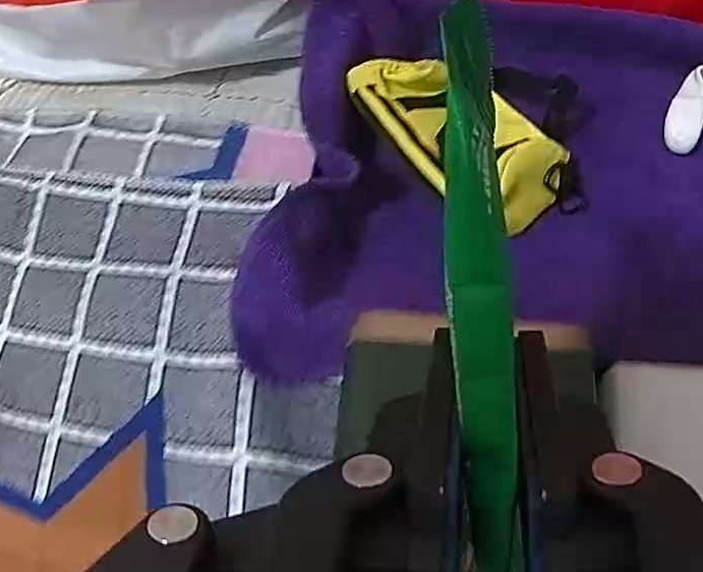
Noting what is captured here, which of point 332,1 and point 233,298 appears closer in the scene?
point 233,298

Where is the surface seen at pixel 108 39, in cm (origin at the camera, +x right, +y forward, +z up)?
(-13.3, 29.3, 12.1)

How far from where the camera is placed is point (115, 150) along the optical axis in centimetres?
31.2

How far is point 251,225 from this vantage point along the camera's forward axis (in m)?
0.290

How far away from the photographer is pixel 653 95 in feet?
1.044

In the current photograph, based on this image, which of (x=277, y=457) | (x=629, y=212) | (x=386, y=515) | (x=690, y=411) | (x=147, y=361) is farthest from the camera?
(x=629, y=212)

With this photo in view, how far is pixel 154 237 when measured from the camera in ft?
0.946

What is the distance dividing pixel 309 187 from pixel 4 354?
0.544ft

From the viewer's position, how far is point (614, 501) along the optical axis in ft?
0.223

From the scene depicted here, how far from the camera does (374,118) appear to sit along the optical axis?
11.21 inches

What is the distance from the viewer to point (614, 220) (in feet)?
0.918

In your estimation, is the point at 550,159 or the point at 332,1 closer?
the point at 550,159

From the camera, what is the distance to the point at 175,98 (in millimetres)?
329

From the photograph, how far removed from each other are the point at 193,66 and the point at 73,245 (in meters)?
0.113

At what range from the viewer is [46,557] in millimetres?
216

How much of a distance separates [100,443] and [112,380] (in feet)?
0.093

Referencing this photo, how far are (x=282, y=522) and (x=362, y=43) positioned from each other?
0.282 m

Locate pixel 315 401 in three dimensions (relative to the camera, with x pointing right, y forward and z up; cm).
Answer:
(-1.5, 24.8, -4.6)

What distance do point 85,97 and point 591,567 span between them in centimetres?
35.0

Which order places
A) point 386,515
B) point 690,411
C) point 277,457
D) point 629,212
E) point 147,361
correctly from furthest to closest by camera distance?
point 629,212 → point 147,361 → point 277,457 → point 690,411 → point 386,515

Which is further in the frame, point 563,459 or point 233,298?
point 233,298

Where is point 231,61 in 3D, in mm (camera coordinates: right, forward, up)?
(-69, 320, 118)

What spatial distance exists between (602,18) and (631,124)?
65 millimetres
